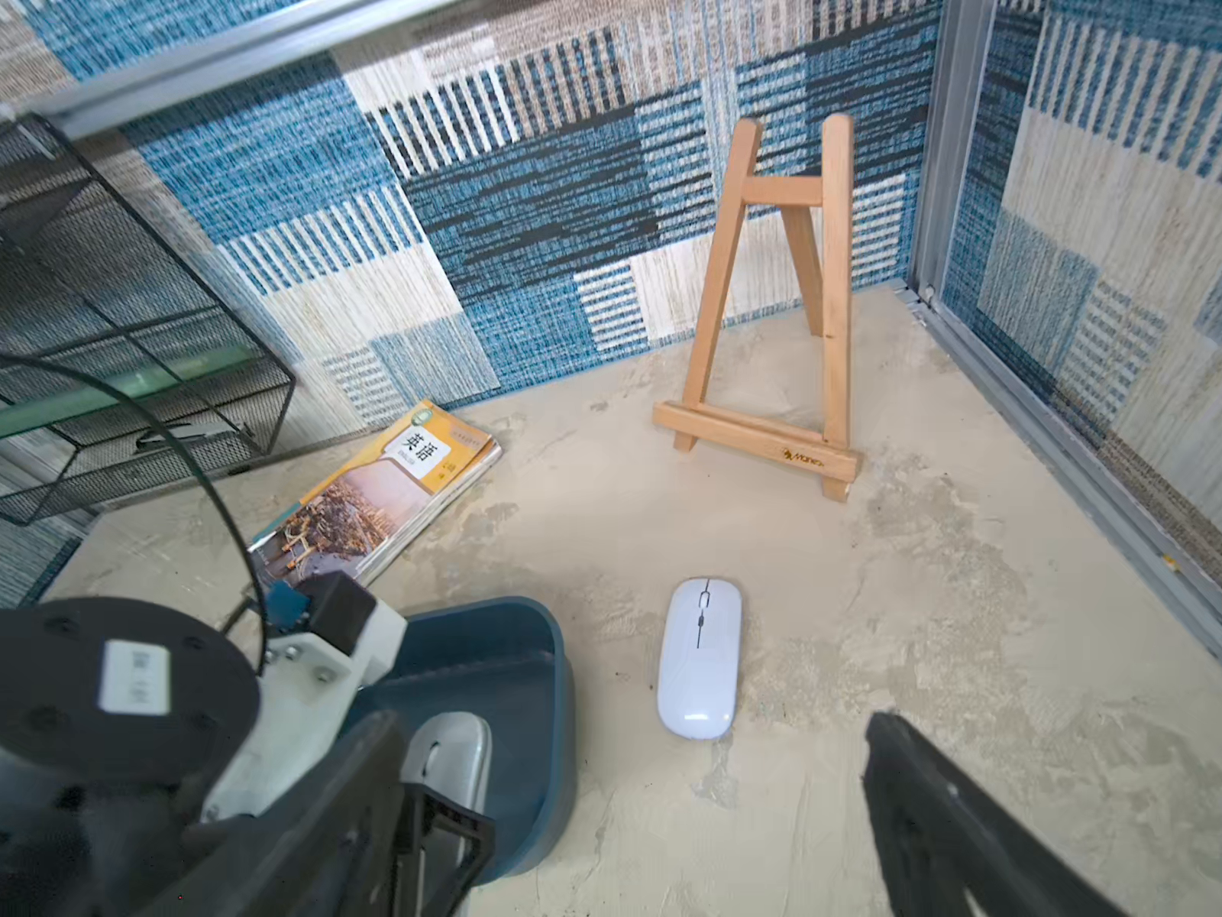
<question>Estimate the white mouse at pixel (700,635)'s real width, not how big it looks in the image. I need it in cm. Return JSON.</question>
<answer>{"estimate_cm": 5.6}</answer>
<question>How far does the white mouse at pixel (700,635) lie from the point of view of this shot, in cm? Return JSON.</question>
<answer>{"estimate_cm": 38.5}</answer>
